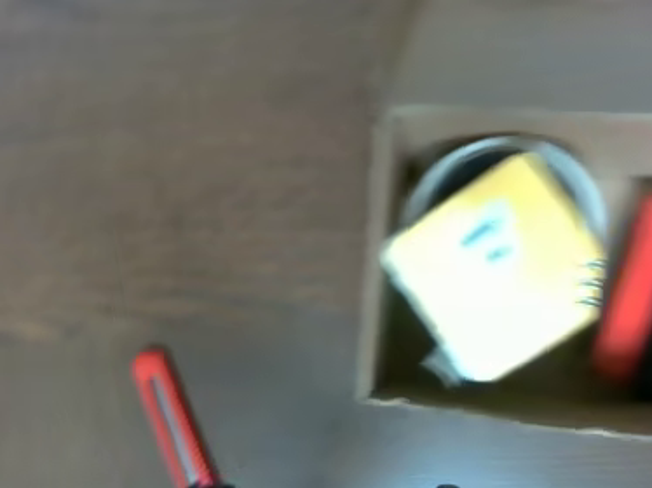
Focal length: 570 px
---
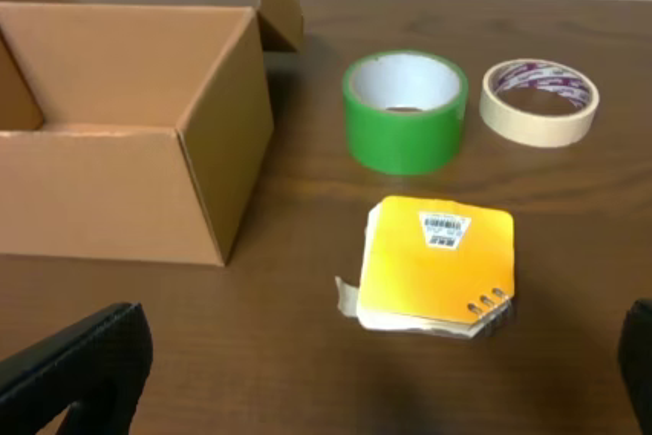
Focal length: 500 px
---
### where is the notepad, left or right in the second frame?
right

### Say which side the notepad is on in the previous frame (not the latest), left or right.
right

